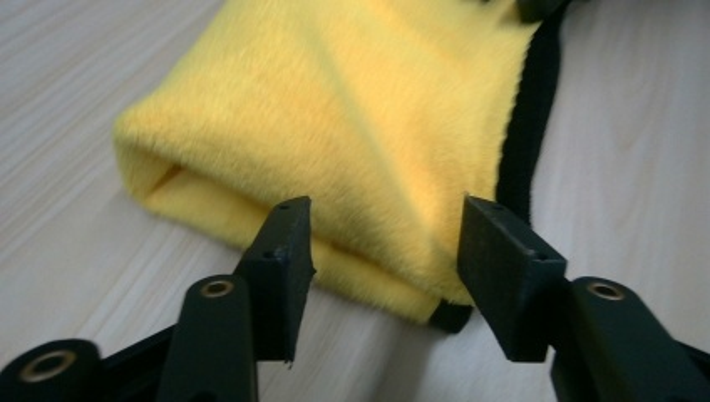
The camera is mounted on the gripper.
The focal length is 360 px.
[request] does the camera sit more than 40 mm from the spot at (565, 367)
(Y/N)
[reply] Y
[request] Which is at a greater distance from the camera, the spot at (104, 59) or the spot at (382, 99)?
[reply] the spot at (104, 59)
[request] Looking at this photo, would you say the spot at (612, 237) is nearer to the camera than the spot at (253, 108)? (Y/N)
[reply] N
[request] If I'm looking through this camera, how far away is the spot at (679, 163)? In mm, please.
[reply] approx. 162 mm
[request] Range to the spot at (543, 166)? In mm, please.
[reply] approx. 157 mm
[request] how far is the spot at (565, 367) from the spot at (382, 99) in real life
In mm, please.
[reply] approx. 107 mm
